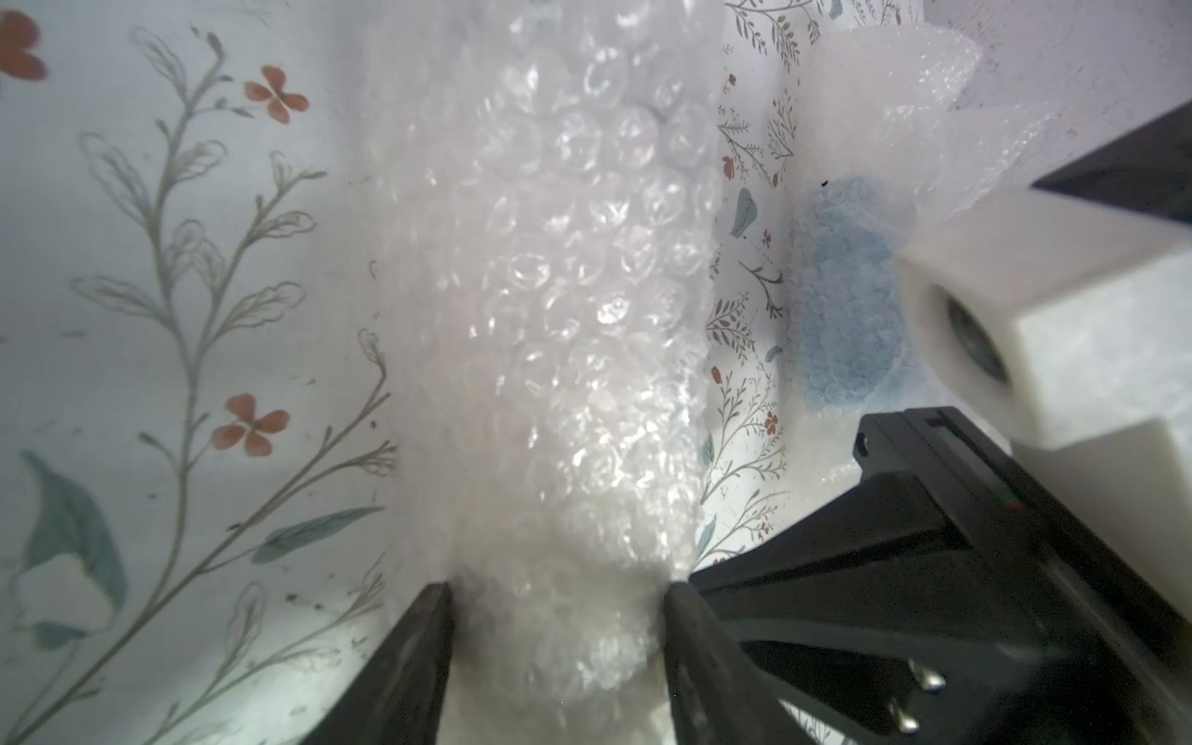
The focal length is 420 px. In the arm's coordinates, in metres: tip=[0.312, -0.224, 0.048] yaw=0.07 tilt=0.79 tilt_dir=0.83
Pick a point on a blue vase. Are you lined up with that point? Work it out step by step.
Blue vase: pixel (845, 303)
Spot straight below the gripper: (569, 604)
Error right in the image ≈ 0.199 m
Error up in the image ≈ 0.089 m
Image right, in the arm's axes = (cos(yaw), sin(yaw)) = (cos(0.07), sin(0.07)) = (0.998, 0.070)
Image up, in the arm's axes = (-sin(yaw), cos(yaw)) = (-0.070, 0.998)
Move = error right × image right + error up × image up = 0.199 × (0.998, 0.070) + 0.089 × (-0.070, 0.998) = (0.192, 0.103) m
Target = tip + move = (0.312, -0.224) + (0.192, 0.103) = (0.504, -0.121) m
Distance to move = √(0.192² + 0.103²) = 0.218 m
Lined up (within 0.02 m)? 0.218 ≥ 0.02, so no
